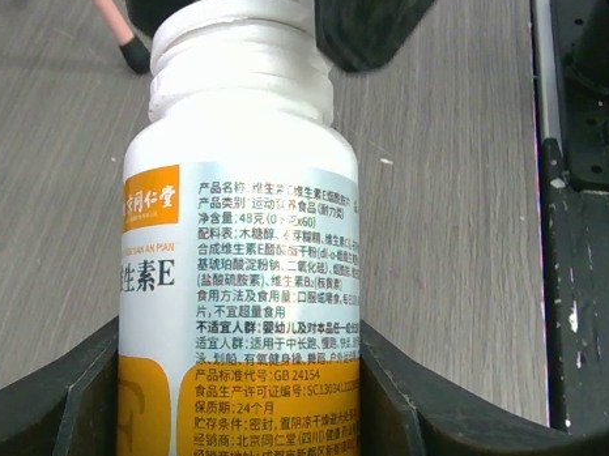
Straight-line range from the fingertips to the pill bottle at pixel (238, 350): 57mm.
